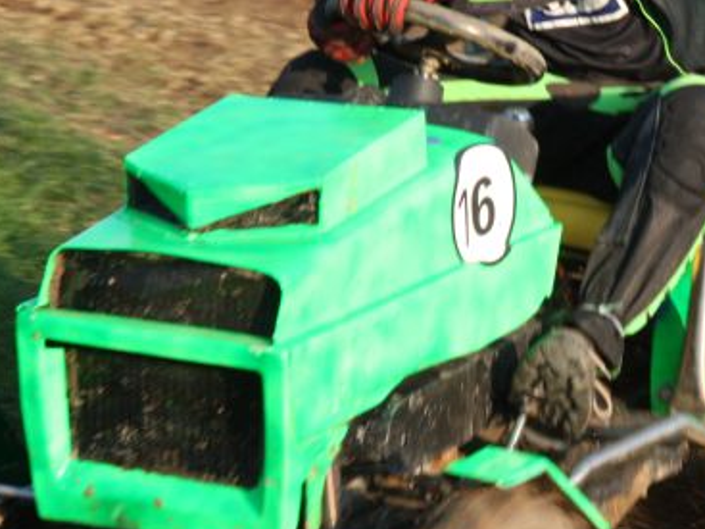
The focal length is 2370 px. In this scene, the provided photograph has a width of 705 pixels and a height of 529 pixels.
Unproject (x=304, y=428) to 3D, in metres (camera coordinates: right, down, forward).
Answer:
(-0.08, 0.26, 3.85)

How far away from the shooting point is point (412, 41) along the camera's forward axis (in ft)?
15.2

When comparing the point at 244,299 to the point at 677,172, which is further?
the point at 677,172

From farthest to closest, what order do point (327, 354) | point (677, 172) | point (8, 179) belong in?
1. point (8, 179)
2. point (677, 172)
3. point (327, 354)

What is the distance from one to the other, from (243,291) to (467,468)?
0.47 m

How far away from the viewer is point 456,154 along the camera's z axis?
13.8 feet

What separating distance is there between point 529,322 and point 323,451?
72 cm

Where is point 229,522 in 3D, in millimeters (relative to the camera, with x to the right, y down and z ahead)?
(-200, 418, 3894)

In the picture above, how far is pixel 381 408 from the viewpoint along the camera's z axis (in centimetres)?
408

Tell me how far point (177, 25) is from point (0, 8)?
0.66m

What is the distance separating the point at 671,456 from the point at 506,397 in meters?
0.44

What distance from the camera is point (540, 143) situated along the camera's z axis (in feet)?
16.3

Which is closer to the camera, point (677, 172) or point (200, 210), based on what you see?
point (200, 210)

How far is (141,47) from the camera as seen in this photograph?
8354mm

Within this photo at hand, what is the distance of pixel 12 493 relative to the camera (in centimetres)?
415

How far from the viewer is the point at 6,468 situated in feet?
14.9

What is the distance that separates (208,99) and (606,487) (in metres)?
3.72

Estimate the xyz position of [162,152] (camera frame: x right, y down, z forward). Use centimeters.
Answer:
(-33, -19, 408)

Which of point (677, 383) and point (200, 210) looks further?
point (677, 383)

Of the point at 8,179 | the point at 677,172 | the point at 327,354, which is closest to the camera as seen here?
the point at 327,354

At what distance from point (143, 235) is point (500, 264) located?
70 cm

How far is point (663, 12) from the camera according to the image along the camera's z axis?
4947 mm

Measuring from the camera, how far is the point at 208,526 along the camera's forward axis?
3915mm
